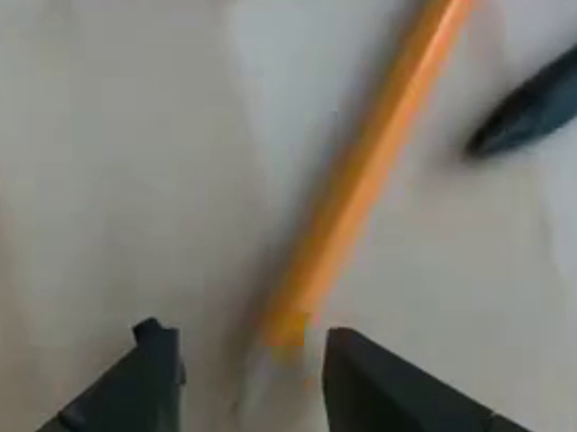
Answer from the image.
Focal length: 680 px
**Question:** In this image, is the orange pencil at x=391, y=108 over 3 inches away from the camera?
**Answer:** yes

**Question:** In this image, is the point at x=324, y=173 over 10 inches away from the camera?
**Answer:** no

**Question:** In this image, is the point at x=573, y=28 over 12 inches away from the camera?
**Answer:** no

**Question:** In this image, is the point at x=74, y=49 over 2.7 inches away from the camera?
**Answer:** yes

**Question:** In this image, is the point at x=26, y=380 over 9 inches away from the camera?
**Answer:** no

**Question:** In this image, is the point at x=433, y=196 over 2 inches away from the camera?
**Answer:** yes

